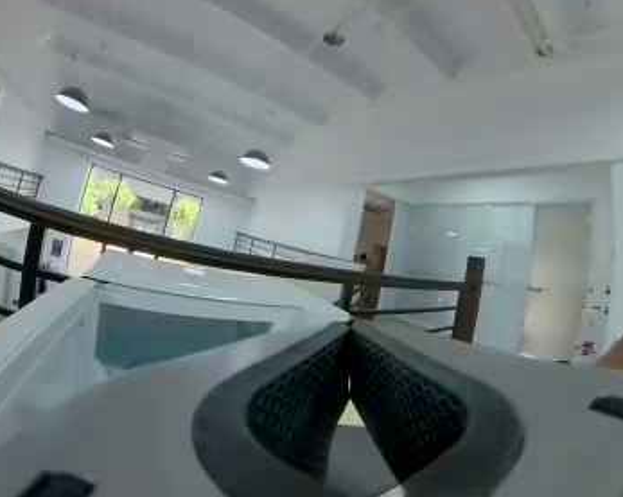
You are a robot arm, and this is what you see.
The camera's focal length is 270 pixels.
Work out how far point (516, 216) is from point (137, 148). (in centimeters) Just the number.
752
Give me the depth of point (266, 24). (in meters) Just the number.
2.74
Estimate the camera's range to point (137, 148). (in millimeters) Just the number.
5201
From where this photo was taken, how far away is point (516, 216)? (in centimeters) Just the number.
373
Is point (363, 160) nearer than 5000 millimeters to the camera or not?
yes
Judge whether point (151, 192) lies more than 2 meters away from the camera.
yes
